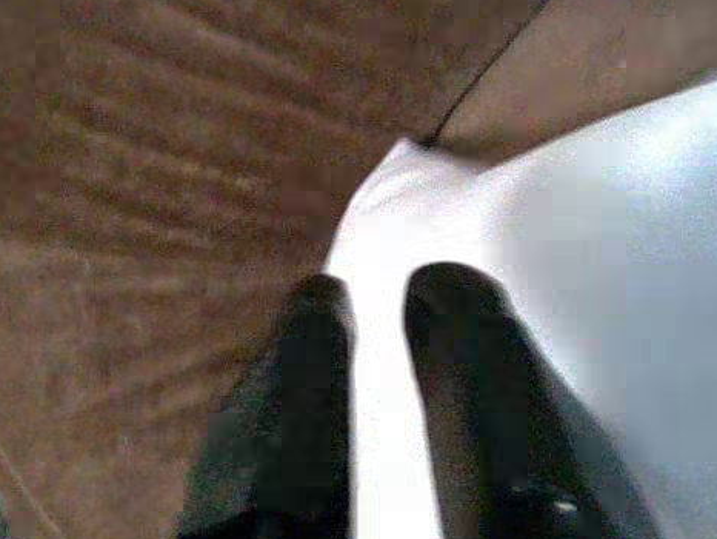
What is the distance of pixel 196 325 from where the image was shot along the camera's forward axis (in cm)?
50.9

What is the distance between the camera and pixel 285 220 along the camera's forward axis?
51.0cm

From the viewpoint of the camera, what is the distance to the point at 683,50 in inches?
15.50

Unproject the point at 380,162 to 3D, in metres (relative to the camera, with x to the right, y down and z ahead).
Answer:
(0.018, -0.087, 0.513)

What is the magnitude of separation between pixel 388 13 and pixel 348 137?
3.91 inches

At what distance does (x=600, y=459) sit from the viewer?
0.220 feet

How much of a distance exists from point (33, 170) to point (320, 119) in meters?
0.213

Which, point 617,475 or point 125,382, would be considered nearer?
point 617,475

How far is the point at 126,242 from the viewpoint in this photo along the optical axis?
0.480 metres

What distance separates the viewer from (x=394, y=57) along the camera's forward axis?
445 mm

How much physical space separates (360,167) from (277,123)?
0.082 meters

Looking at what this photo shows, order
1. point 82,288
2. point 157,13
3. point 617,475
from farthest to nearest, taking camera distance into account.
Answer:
1. point 82,288
2. point 157,13
3. point 617,475

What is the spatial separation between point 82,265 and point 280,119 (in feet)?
0.626

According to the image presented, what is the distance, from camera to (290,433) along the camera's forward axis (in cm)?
6.2

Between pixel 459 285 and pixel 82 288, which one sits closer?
pixel 459 285

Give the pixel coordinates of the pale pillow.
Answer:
(637, 273)

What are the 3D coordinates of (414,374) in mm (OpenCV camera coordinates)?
(8, 15, 93)

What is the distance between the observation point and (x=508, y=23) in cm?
45.9
